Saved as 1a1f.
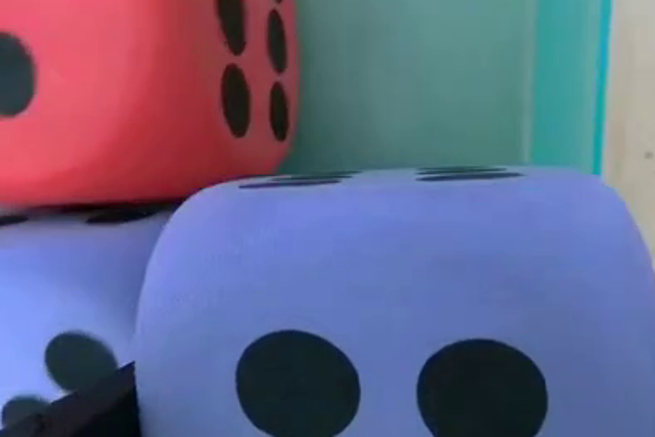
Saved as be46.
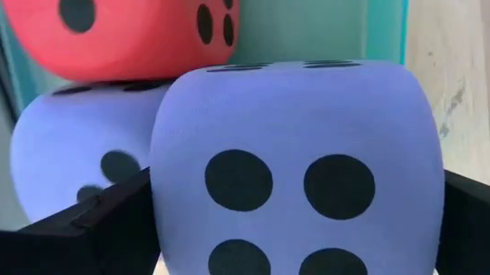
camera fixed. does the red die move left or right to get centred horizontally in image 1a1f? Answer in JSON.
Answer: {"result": "right"}
